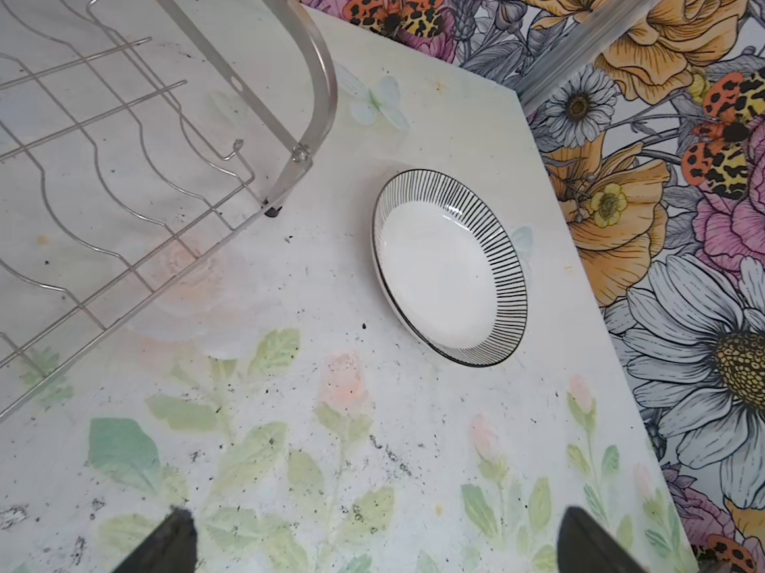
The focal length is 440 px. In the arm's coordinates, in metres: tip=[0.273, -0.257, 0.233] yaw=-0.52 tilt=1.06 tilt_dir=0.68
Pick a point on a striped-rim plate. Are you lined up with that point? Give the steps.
Striped-rim plate: pixel (449, 268)
Spot straight below the gripper: (176, 534)
Error right in the image ~ 0.234 m
Error up in the image ~ 0.243 m
Image right, in the arm's axes = (cos(yaw), sin(yaw)) = (cos(-0.52), sin(-0.52)) = (0.868, -0.497)
Image up, in the arm's axes = (-sin(yaw), cos(yaw)) = (0.497, 0.868)
Move = error right * image right + error up * image up = 0.234 * (0.868, -0.497) + 0.243 * (0.497, 0.868) = (0.324, 0.095) m
Goal = tip + move = (0.273, -0.257) + (0.324, 0.095) = (0.597, -0.162) m
Distance to move = sqrt(0.324**2 + 0.095**2) = 0.338 m
Lined up (within 0.02 m)? 0.338 >= 0.02, so no
